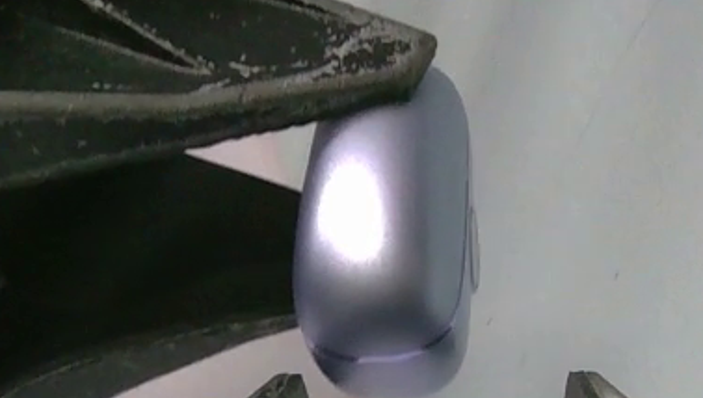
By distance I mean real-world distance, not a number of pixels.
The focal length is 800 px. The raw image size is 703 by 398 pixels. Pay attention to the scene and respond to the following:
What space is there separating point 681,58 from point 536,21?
0.110 meters

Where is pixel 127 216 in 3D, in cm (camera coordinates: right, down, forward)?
(-4.9, 0.4, 18.6)

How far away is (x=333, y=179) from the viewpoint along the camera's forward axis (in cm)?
12.6

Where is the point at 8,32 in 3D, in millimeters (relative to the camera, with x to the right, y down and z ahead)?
(-57, -28, 147)

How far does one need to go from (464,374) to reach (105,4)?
1.452ft

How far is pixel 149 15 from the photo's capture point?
0.145 metres

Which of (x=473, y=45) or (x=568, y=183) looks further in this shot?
(x=473, y=45)

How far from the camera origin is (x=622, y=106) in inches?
15.08

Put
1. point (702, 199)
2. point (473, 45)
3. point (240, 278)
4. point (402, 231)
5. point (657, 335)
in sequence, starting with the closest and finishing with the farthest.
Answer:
point (402, 231) < point (240, 278) < point (702, 199) < point (657, 335) < point (473, 45)

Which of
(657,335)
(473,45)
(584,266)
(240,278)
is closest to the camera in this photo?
(240,278)

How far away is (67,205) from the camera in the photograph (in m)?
0.184

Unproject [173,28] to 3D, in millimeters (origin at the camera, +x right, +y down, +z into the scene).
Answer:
(-29, -28, 143)

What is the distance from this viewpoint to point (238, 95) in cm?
12.8

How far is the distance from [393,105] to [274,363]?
618mm

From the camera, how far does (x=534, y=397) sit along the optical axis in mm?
466

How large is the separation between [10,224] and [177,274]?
0.117 ft

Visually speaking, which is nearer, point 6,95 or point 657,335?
point 6,95

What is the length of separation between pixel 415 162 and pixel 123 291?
78mm

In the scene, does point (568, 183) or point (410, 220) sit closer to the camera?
point (410, 220)

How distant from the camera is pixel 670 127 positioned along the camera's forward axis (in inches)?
13.96

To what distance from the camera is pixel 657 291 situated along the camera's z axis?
1.204 feet

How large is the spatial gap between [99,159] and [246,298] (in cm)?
4.9

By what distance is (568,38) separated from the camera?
418mm
